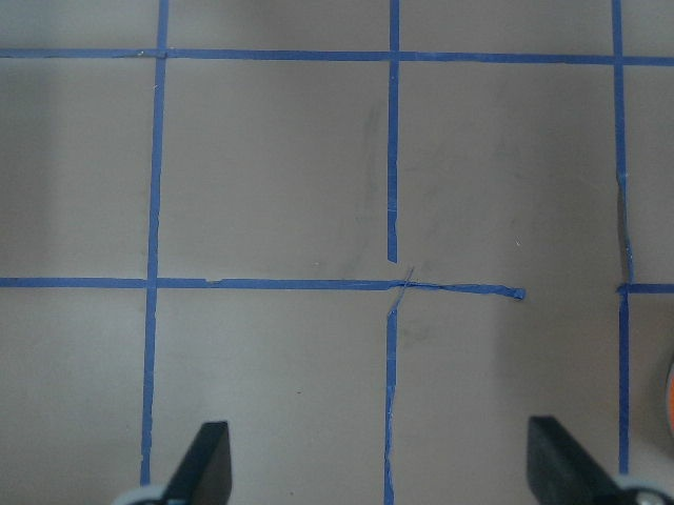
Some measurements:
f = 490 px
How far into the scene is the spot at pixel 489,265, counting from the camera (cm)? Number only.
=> 50.3
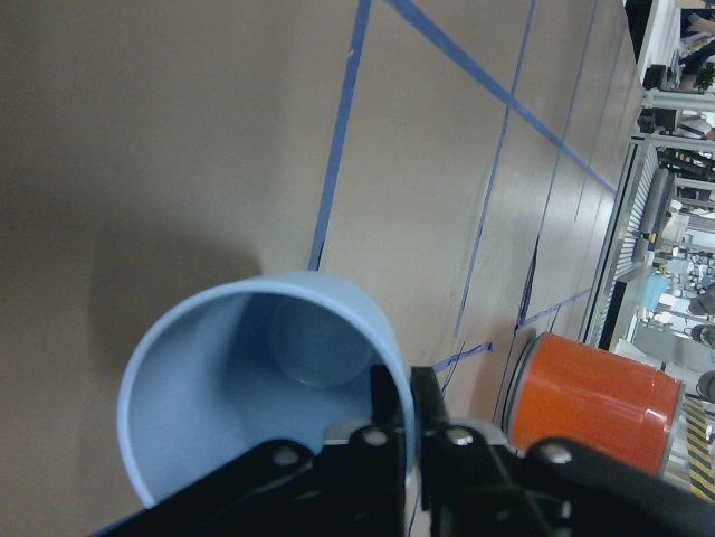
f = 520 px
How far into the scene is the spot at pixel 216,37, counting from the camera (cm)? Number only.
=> 18.2
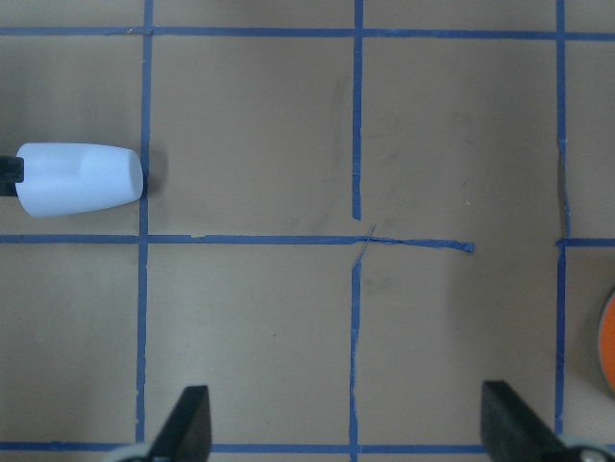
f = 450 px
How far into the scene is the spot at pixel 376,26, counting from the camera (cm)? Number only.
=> 51.7
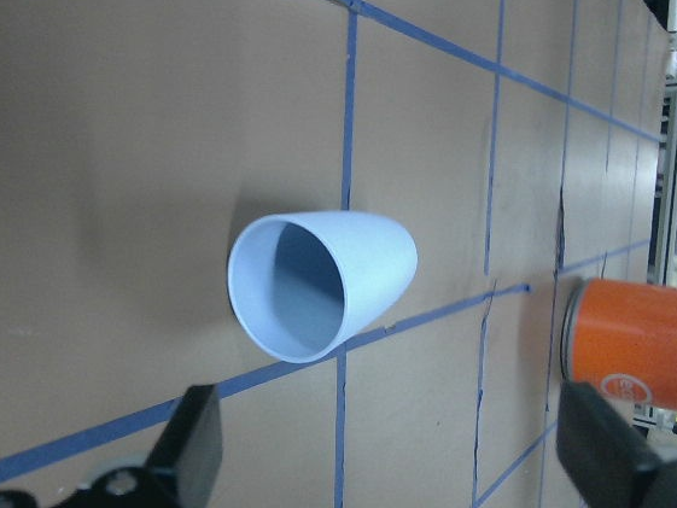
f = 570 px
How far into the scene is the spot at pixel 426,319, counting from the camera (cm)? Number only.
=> 50.2
